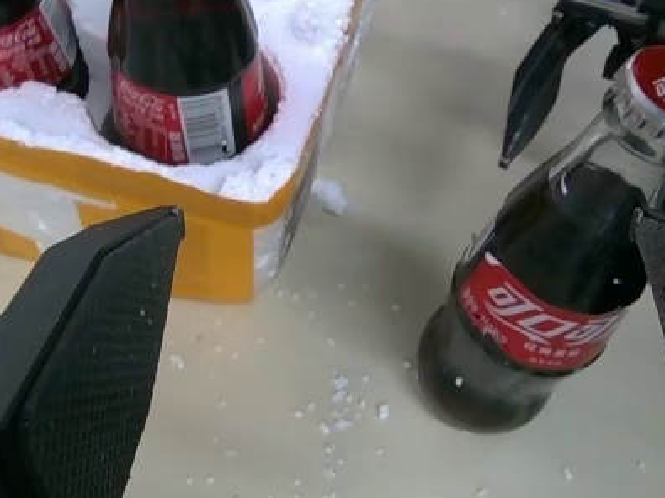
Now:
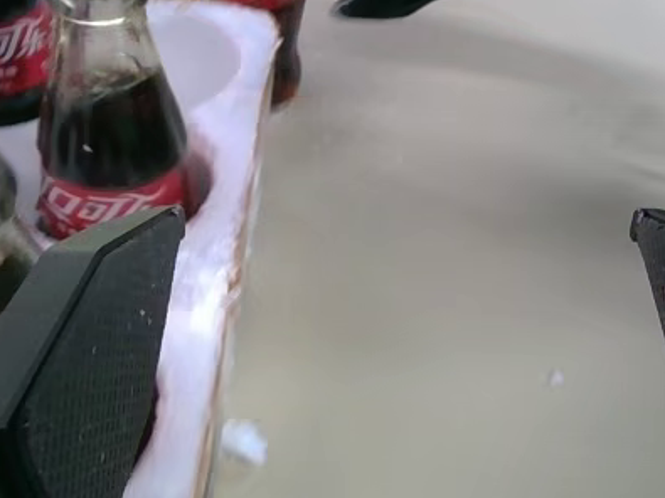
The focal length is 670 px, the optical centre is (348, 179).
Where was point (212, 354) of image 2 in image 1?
[324, 76]
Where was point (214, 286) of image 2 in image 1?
[332, 32]
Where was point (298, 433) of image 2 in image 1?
[374, 200]
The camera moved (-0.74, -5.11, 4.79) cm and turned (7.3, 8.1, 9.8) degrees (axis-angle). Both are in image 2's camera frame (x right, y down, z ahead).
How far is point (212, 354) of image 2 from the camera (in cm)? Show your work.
Match in image 1: (324, 76)
Lens distortion: small
Without the rotation = (324, 76) rotated by (-7.3, -8.1, -9.8) degrees = (219, 175)
Disparity in y = 175 − 354 = -179 px
Pixels from centre = 175 − 179 = -4 px
Depth = (focal length × move down − pixels from centre × move ahead) / disparity = (670 × (-5.11) − (-4) × 4.79) / (-179) = (-3423.7 − (-19.16)) / (-179) = -3404.54 / (-179) = 19.0 cm
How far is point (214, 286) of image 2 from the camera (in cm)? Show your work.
Match in image 1: (332, 32)
Lens distortion: small
Without the rotation = (332, 32) rotated by (-7.3, -8.1, -9.8) degrees = (220, 131)
Disparity in y = 131 − 286 = -155 px
Pixels from centre = 131 − 179 = -48 px
Depth = (focal length × move down − pixels from centre × move ahead) / disparity = (670 × (-5.11) − (-48) × 4.79) / (-155) = (-3423.7 − (-229.92)) / (-155) = -3193.78 / (-155) = 20.6 cm
